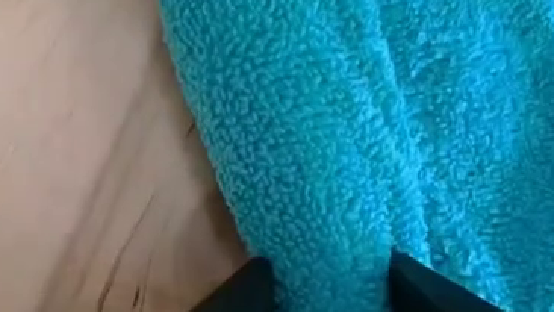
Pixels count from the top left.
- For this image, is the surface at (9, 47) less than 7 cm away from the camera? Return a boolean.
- false
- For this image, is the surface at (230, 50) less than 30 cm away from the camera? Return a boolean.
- true
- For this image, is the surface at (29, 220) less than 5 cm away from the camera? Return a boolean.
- false
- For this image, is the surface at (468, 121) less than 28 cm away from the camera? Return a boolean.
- true
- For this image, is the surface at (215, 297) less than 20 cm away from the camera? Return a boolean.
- true
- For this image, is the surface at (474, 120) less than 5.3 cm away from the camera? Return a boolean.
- false
